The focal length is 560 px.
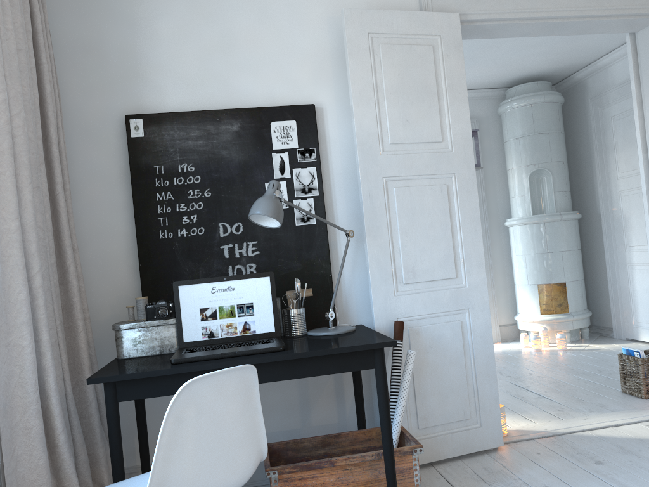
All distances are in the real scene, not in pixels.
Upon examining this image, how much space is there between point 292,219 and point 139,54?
1.13m

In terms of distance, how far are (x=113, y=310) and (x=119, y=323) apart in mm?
347

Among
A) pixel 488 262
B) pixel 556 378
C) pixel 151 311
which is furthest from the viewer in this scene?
pixel 488 262

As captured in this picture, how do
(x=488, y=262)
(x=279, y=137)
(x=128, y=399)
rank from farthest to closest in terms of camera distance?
(x=488, y=262) > (x=279, y=137) > (x=128, y=399)

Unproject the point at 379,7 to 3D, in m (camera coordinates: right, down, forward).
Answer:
(0.30, -1.32, 3.03)

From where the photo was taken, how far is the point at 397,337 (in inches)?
108

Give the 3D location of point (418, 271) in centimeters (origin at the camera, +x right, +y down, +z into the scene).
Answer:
(48, 9, 288)

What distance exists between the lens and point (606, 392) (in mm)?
3860

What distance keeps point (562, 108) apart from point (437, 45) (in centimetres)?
408

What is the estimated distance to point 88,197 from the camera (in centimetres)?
278

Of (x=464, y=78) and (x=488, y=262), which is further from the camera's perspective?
(x=488, y=262)

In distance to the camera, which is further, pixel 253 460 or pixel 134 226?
pixel 134 226

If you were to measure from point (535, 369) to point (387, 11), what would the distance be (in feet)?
10.7

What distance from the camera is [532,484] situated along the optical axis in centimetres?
253

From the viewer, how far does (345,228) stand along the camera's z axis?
297 centimetres

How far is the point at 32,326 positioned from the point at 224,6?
1.86 m

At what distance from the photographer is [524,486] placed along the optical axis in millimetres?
2520

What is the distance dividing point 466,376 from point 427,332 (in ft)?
1.06

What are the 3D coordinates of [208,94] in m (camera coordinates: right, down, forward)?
(-0.60, -0.82, 2.88)

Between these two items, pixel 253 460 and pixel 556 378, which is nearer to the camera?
pixel 253 460

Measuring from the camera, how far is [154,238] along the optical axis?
277 centimetres

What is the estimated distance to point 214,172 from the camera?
2.82 meters

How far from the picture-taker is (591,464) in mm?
2691
